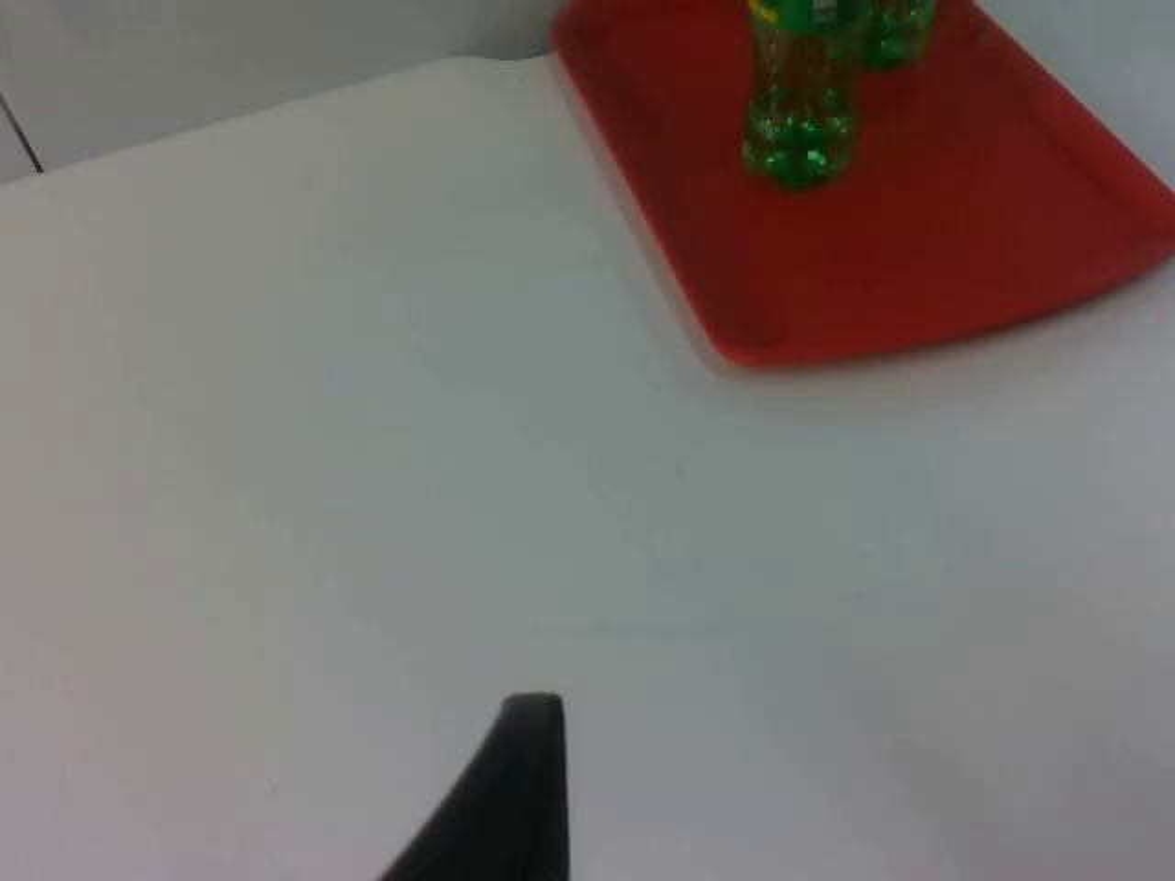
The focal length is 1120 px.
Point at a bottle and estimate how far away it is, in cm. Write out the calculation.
Location: (805, 41)
Edges: (753, 91), (853, 95)
Size in pixels = sqrt((853 - 753)^2 + (95 - 91)^2) = 100 px
Real size: about 5.3 cm
Depth = focal length * real size / size in pixels = 1120 * 5.3 / 100 = 59.4 cm
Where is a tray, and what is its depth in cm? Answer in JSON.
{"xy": [988, 210], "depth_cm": 60.2}
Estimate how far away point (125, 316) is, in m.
0.60
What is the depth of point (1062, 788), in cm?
40.4
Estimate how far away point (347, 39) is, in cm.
70.2
